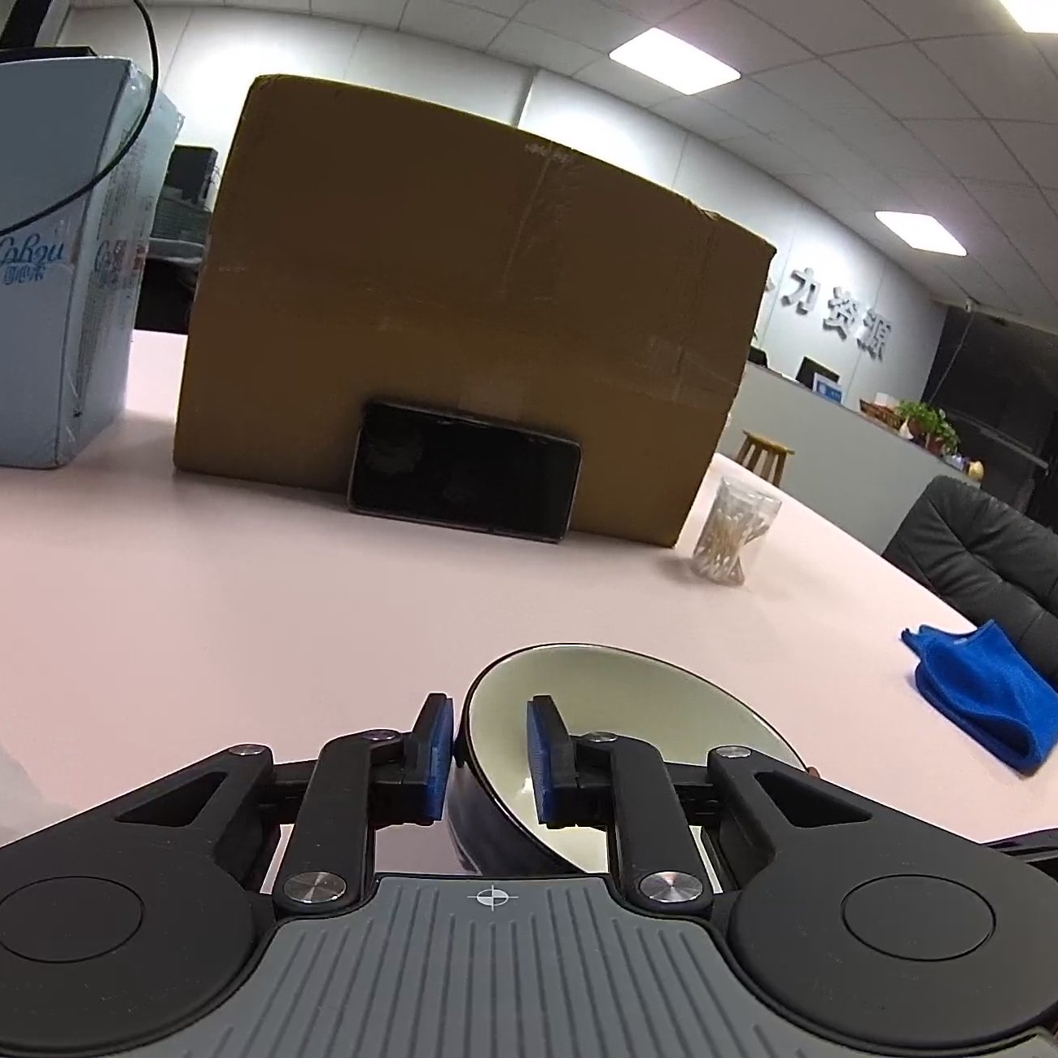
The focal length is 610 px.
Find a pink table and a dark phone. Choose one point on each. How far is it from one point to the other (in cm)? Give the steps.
Pink table: pixel (251, 619), depth ≈ 26.8 cm
Dark phone: pixel (466, 469), depth ≈ 43.2 cm
Difference across the image ≈ 13.3 cm
Depth difference = 43.2 - 26.8 = 16.4 cm
Distance = √(difference across the image² + depth difference²) = √(13.3² + 16.4²) = 21.1 cm
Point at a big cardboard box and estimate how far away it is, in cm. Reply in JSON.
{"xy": [478, 326], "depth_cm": 40.3}
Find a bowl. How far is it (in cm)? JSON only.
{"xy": [625, 709], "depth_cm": 20.5}
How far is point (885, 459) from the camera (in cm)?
327.8
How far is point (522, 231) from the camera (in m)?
0.379
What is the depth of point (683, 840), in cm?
6.9
